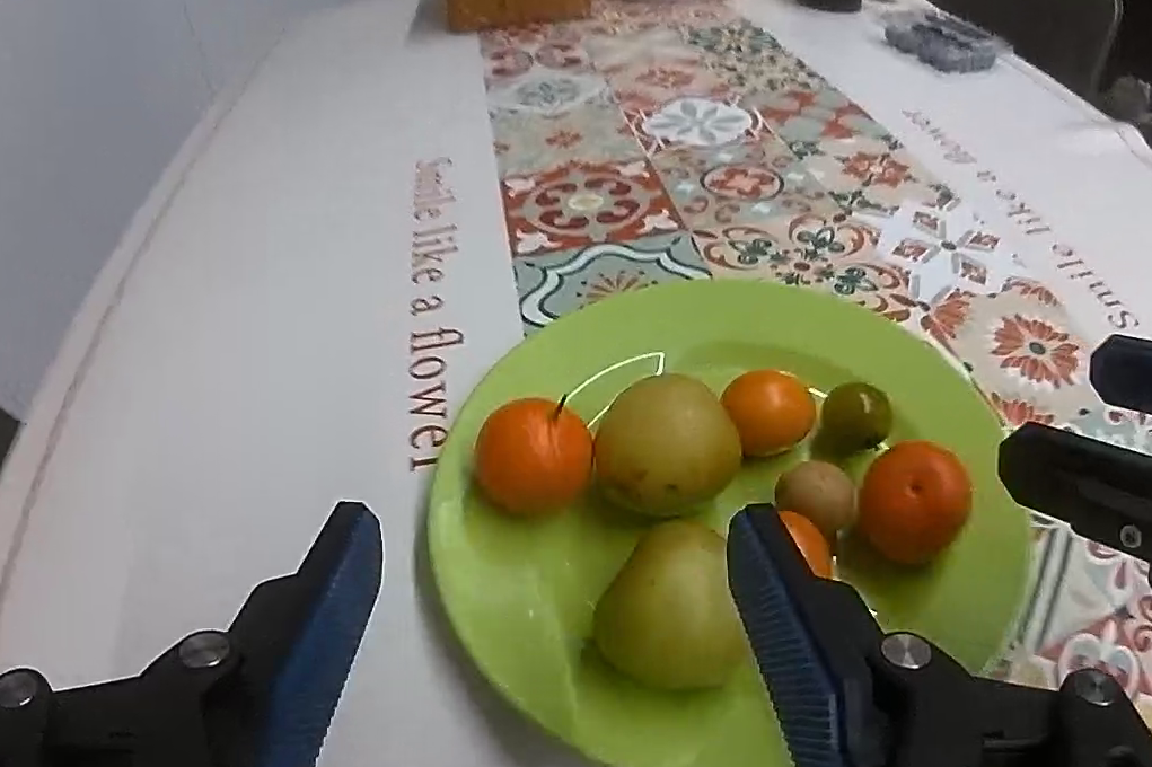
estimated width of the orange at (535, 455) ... 4.0 centimeters
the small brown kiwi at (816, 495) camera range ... 21.6 centimeters
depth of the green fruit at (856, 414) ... 24.2 centimeters
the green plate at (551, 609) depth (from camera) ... 21.2 centimeters
